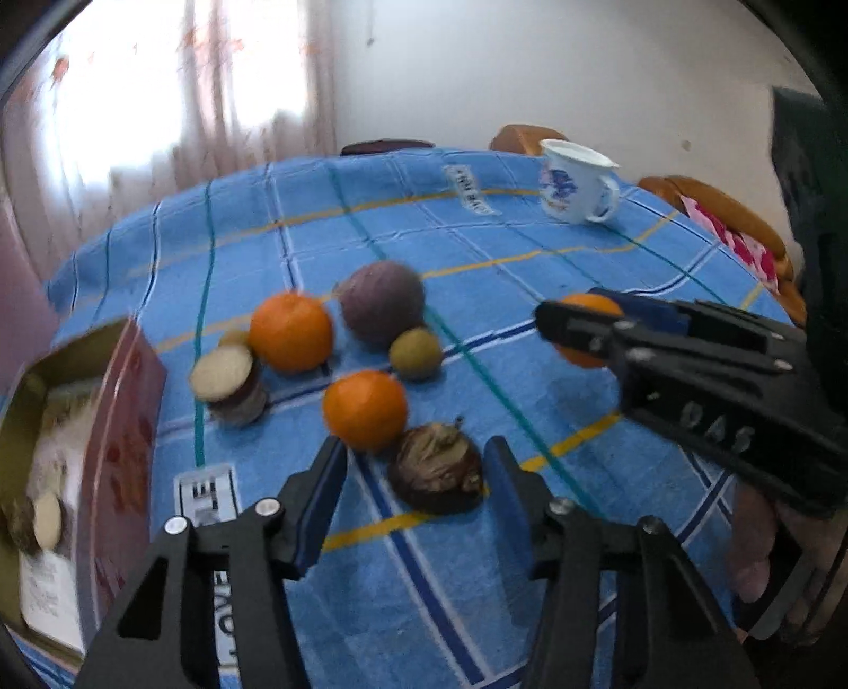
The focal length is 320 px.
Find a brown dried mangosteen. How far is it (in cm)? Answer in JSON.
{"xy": [436, 468], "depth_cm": 11.4}
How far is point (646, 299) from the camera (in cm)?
12.5
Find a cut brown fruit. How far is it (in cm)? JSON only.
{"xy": [230, 383], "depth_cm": 13.2}
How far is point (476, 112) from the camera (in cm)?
180.0
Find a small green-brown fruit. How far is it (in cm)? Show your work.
Pixel: (416, 352)
Edges: (392, 367), (440, 344)
Size in pixels = √((440 - 392)² + (367 - 344)²) = 53 px
Real size ≈ 2.7 cm
Distance from the camera = focal length × real size / size in pixels = 320 × 2.7 / 53 = 16.3 cm
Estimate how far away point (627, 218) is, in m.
0.340
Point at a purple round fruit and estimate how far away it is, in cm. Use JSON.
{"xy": [382, 302], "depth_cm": 16.3}
